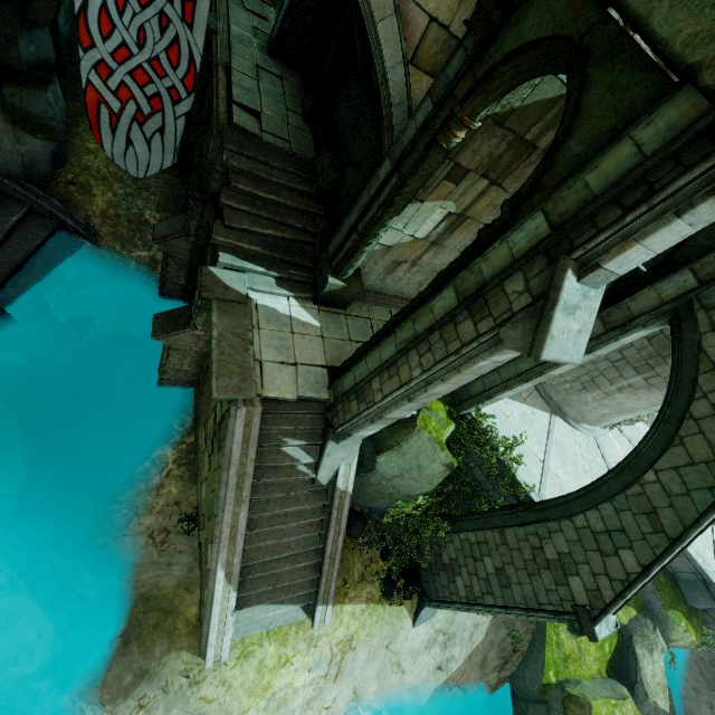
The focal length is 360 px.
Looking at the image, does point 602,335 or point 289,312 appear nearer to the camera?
point 602,335

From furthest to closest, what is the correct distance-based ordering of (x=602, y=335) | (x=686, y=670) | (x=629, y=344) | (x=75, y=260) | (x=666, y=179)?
(x=686, y=670) > (x=75, y=260) > (x=629, y=344) > (x=602, y=335) > (x=666, y=179)

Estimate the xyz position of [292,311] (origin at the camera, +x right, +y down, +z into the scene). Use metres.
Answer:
(-1.60, -1.13, 8.73)

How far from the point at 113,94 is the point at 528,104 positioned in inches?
273

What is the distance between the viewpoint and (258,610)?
8.41 m

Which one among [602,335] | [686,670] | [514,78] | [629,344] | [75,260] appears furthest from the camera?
[686,670]

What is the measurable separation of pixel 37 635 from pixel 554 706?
14.3m

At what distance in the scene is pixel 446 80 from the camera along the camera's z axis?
571 centimetres

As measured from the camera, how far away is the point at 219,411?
7684mm

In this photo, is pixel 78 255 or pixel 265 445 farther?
pixel 78 255

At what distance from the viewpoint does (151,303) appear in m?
12.5

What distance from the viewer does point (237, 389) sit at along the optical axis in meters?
7.12

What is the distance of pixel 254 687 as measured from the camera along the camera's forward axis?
8211mm

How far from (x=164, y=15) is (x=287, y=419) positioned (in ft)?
22.8

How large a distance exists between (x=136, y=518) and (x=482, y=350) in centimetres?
987

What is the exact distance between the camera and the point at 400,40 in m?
5.63

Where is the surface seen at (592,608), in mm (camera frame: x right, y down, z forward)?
(4535, 4837, 6895)

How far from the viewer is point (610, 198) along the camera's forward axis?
11.7 ft

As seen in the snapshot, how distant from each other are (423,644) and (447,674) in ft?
5.38

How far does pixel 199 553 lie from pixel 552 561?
812 cm

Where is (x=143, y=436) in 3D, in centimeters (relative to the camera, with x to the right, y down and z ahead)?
(-639, 235, 1067)

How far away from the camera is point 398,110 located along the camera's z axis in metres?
6.61

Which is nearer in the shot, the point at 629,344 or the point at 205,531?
the point at 205,531
